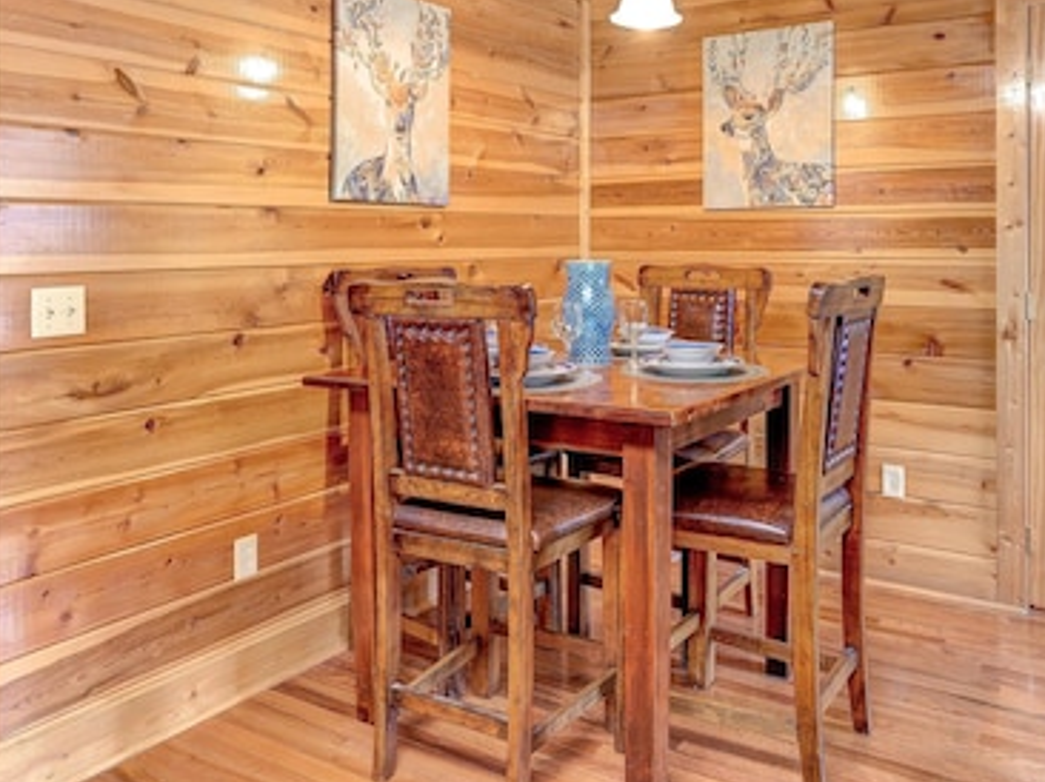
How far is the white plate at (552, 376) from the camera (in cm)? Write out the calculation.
Edges: (524, 381), (580, 372)
Physical size ~ 13.5 cm
Size in pixels = sqrt((580 - 524)**2 + (381 - 372)**2) = 57 px
Focal length ~ 980 px
Depth = focal length * physical size / size in pixels = 980 * 13.5 / 57 = 232.1 cm
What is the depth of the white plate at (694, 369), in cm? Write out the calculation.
Edges: (638, 370), (748, 369)
Physical size ~ 27.7 cm
Size in pixels = sqrt((748 - 638)**2 + (370 - 369)**2) = 110 px
Depth = focal length * physical size / size in pixels = 980 * 27.7 / 110 = 246.8 cm
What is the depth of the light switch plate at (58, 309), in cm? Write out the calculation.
Edges: (29, 312), (87, 312)
Physical size ~ 13.6 cm
Size in pixels = 87 - 29 = 58 px
Depth = focal length * physical size / size in pixels = 980 * 13.6 / 58 = 229.8 cm
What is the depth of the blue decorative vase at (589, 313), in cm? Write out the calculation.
Edges: (588, 258), (588, 367)
Physical size ~ 28.6 cm
Size in pixels = 367 - 258 = 109 px
Depth = focal length * physical size / size in pixels = 980 * 28.6 / 109 = 257.1 cm
